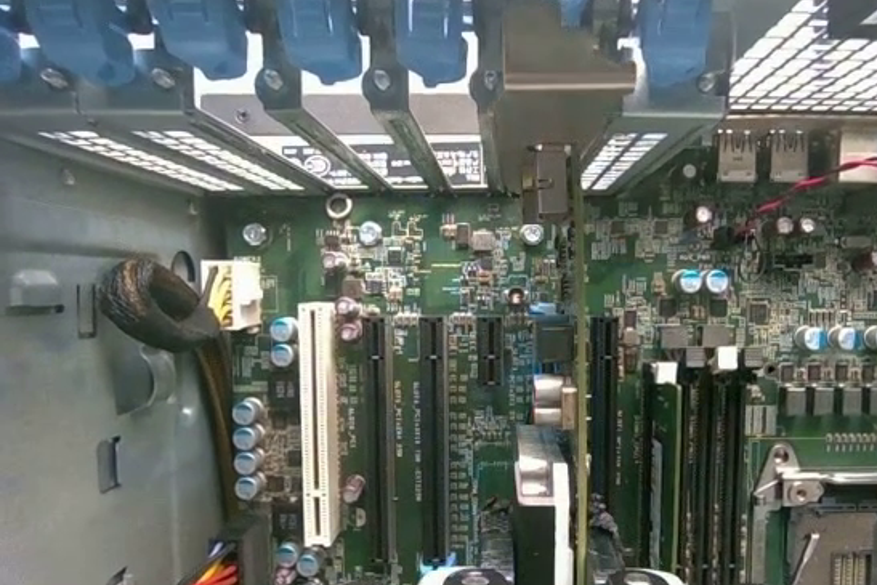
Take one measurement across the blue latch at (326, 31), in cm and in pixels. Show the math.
Real size ≈ 1.2 cm
Opposite edges: (284, 41), (353, 26)
Size in the image = √((353 - 284)² + (41 - 26)²) = 71 px
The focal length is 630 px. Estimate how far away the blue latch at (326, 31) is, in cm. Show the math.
Distance = focal length × real size / size in the image = 630 × 1.2 / 71 = 10.6 cm
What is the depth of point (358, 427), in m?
0.23
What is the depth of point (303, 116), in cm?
12.6
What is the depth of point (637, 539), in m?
0.23
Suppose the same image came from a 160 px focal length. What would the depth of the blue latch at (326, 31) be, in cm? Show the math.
Distance = focal length × real size / size in the image = 160 × 1.2 / 71 = 2.7 cm
